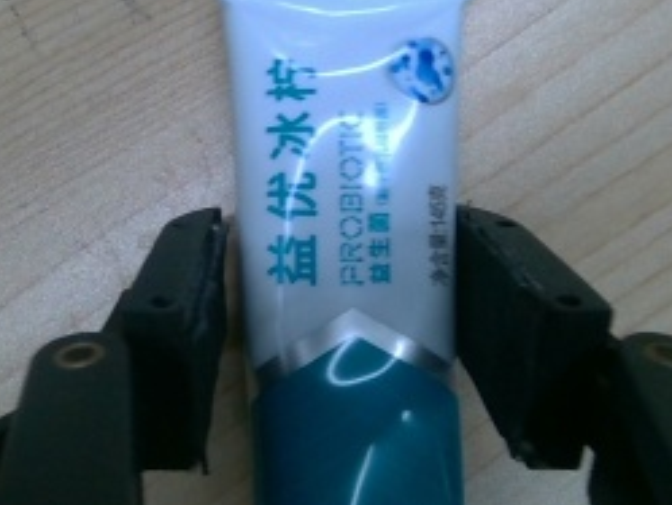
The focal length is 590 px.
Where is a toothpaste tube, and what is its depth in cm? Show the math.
Position in the image: (341, 28)
Opposite edges: (241, 253), (452, 253)
Size in the image = 452 - 241 = 211 px
Actual size ≈ 3.1 cm
Distance from the camera = focal length * actual size / size in the image = 590 * 3.1 / 211 = 8.7 cm
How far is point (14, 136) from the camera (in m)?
0.118
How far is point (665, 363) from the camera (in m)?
0.064
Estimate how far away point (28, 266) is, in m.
0.116
